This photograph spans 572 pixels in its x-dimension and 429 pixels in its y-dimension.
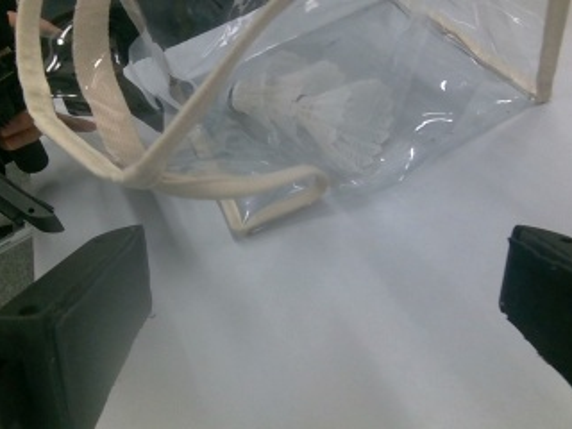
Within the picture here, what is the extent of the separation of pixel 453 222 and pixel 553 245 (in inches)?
6.59

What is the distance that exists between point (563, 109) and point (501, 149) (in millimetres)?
57

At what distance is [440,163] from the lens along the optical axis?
26.7cm

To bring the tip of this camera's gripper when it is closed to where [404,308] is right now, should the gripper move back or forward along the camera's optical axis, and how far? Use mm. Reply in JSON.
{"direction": "forward", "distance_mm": 105}

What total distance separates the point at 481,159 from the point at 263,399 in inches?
8.09

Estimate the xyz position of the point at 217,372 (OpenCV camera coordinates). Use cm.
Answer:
(-3.9, 8.9, 21.9)

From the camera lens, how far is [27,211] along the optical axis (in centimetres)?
20.6

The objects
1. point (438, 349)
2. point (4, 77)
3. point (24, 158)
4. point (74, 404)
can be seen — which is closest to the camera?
point (74, 404)

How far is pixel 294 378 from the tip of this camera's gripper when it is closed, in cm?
12.6

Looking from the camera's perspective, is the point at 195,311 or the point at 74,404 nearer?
the point at 74,404

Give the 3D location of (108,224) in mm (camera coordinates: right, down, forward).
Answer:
(-138, 8, 301)

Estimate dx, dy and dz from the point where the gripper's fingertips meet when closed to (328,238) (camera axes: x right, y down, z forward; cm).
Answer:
(1.8, 0.9, 14.0)

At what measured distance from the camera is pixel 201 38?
430 mm

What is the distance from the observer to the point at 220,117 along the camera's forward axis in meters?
0.34

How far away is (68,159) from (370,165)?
0.891ft

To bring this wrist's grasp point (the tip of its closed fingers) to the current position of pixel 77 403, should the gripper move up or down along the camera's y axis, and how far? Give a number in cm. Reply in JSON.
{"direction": "down", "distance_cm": 2.4}

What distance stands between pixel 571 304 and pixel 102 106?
22.3cm

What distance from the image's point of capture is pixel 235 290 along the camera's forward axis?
246mm

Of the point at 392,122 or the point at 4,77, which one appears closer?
the point at 4,77

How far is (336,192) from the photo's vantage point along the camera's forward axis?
271mm

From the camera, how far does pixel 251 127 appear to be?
0.32 metres

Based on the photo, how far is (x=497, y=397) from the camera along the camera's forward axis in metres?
0.18

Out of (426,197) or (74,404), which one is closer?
(74,404)

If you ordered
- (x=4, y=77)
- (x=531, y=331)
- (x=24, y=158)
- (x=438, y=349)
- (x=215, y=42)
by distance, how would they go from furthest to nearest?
1. (x=215, y=42)
2. (x=24, y=158)
3. (x=4, y=77)
4. (x=438, y=349)
5. (x=531, y=331)

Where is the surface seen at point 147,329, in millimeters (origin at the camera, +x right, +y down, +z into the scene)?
(-87, 72, 244)

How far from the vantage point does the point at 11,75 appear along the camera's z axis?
0.23 metres

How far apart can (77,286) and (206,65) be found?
37.3 centimetres
